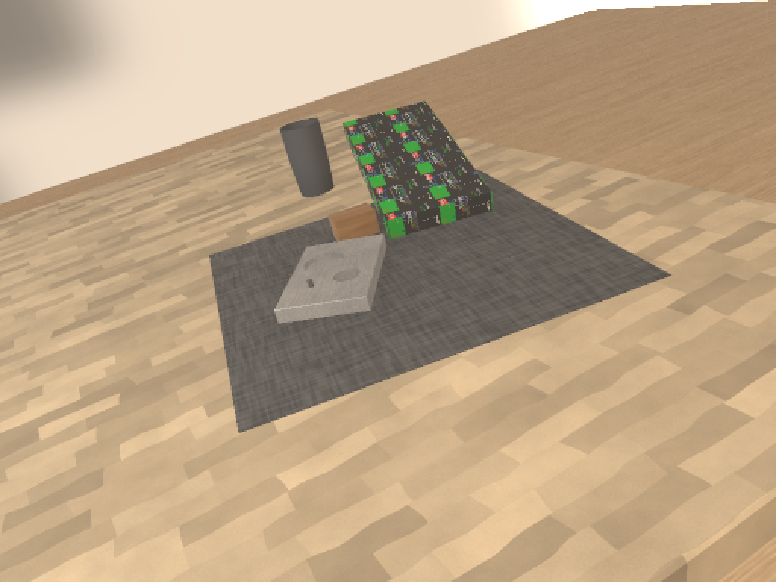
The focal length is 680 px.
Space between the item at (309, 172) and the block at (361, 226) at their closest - 147mm
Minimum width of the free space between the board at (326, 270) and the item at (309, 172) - 189mm
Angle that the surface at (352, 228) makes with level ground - 89°
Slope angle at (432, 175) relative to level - 13°
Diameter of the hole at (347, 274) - 23mm
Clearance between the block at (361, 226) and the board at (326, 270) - 20mm
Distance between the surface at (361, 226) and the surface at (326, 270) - 94mm
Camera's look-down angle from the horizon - 26°
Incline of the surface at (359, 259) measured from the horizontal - 0°
